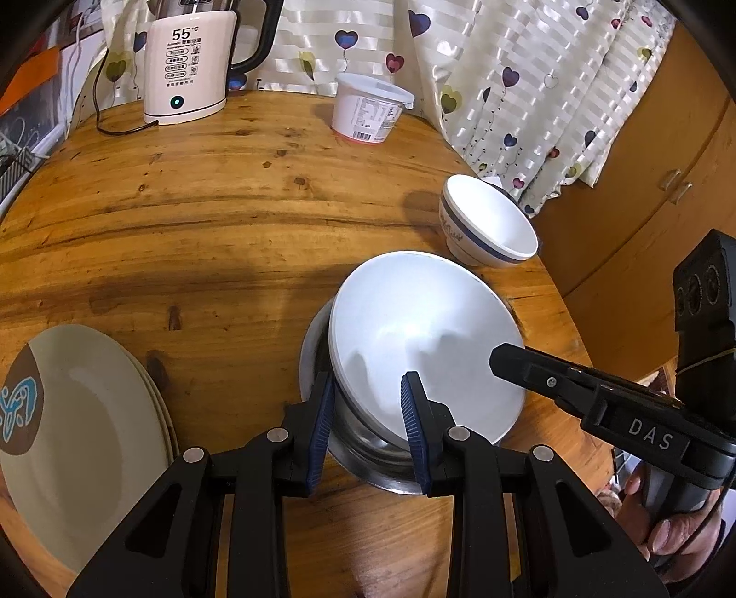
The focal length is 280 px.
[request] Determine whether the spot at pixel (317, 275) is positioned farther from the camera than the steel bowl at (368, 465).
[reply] Yes
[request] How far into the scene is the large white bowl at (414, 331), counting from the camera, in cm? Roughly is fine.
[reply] ~18 cm
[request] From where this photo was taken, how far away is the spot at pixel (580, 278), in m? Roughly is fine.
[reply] ~0.78 m
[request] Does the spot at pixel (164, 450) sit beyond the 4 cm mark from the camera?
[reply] Yes
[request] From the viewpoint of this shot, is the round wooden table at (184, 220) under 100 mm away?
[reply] No
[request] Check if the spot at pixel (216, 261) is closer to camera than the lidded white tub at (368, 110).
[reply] Yes
